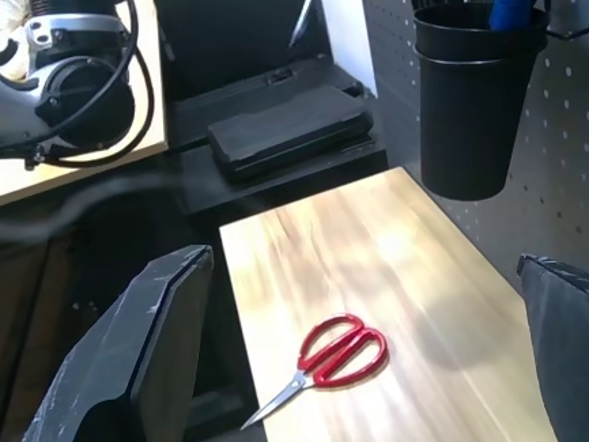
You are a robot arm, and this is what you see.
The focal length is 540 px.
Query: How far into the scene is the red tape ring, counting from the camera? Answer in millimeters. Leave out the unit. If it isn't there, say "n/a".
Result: n/a
Query: Find the scissors and give the pixel. If it isn't there, say "n/a".
Result: [323, 355]
